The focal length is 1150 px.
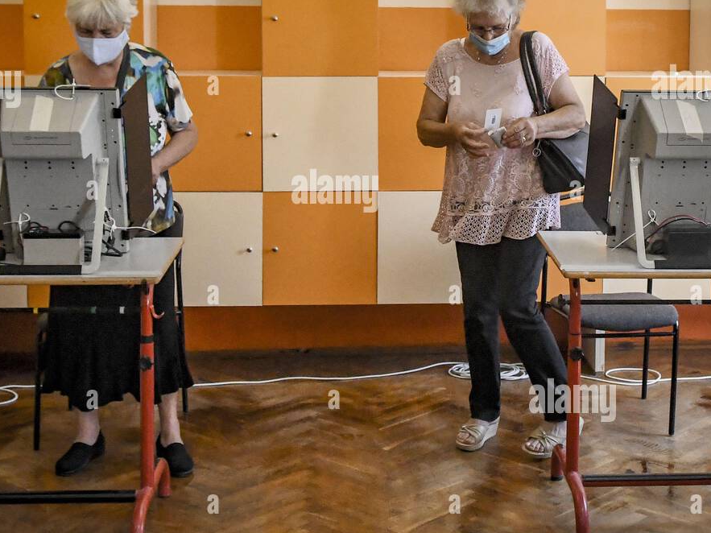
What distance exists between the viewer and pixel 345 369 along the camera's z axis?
495cm

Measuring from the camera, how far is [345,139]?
4840mm

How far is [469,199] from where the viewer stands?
144 inches

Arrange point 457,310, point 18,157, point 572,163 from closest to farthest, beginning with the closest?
1. point 18,157
2. point 572,163
3. point 457,310

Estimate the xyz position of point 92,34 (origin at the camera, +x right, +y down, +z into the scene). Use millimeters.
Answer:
(-776, -685, 3357)

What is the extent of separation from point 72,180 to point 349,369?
7.08 feet

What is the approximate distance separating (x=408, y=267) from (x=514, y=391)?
2.38 feet

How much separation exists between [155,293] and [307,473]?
781 mm

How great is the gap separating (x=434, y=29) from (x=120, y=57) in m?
2.04

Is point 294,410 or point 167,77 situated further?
point 294,410

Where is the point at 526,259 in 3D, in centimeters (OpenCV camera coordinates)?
(54, -2, 364)

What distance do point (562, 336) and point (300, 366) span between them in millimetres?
1132

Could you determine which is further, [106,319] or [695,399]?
[695,399]

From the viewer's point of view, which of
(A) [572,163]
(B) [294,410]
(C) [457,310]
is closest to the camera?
(A) [572,163]

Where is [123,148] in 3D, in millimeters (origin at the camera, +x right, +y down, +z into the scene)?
(-626, -318, 3086)

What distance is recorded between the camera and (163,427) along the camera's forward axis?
372 cm

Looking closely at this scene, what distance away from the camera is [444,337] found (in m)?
5.25

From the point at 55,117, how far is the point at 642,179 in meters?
1.60

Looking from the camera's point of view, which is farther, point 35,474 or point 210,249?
point 210,249

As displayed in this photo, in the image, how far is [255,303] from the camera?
493 cm

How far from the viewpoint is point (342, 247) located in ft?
16.2

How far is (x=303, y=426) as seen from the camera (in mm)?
4202

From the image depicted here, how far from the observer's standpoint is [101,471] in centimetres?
372
